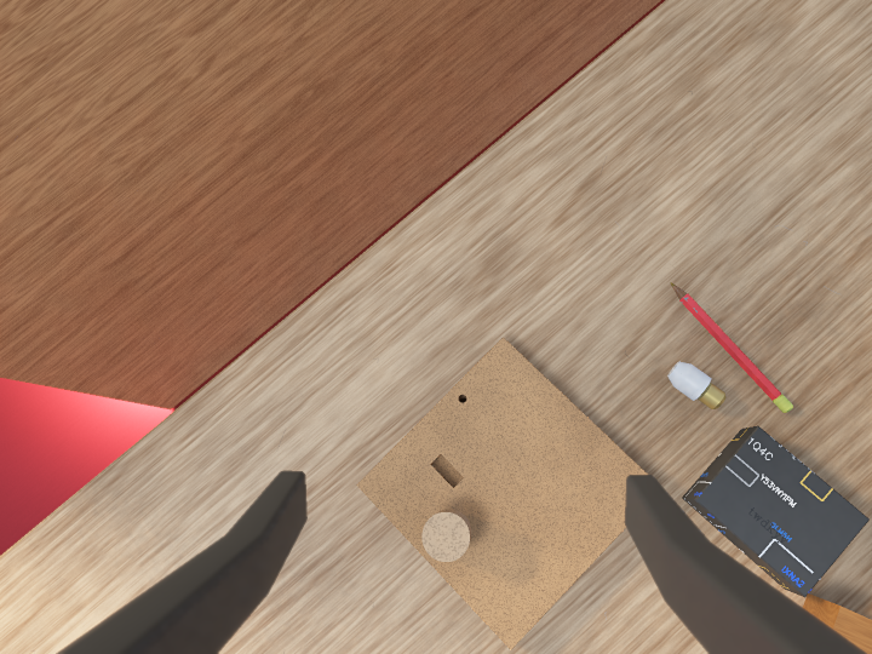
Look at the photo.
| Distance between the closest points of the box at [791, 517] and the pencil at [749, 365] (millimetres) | 25 |
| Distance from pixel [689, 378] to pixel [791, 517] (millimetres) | 97 |
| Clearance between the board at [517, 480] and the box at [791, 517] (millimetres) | 16 |
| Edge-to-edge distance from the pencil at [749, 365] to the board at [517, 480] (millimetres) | 92 |
